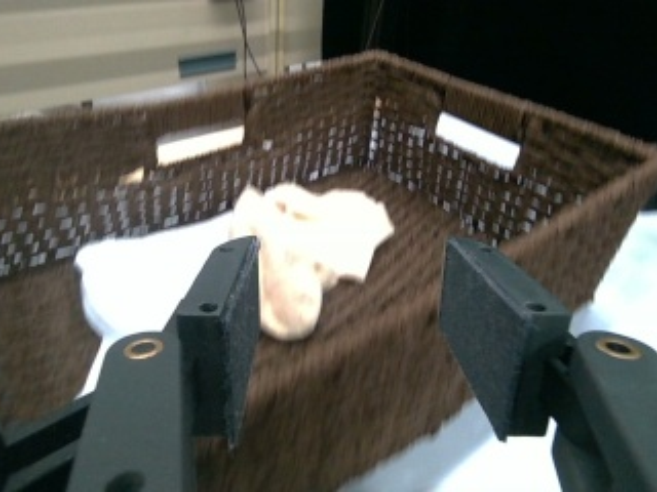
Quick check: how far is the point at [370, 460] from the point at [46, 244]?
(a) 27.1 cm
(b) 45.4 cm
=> (a) 27.1 cm
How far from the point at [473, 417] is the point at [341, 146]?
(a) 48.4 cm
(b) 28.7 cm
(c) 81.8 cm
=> (b) 28.7 cm
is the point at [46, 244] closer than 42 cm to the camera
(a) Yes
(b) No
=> (a) Yes
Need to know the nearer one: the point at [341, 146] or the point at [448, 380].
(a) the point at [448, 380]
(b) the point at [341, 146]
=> (a) the point at [448, 380]
